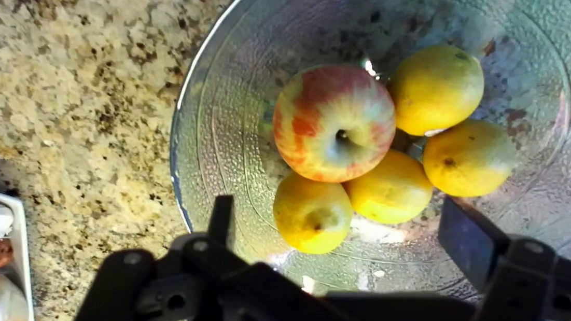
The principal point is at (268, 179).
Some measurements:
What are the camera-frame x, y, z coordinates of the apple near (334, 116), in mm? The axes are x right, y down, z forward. 40, -38, 233
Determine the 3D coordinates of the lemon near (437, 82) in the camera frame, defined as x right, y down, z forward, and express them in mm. 107, -61, 241
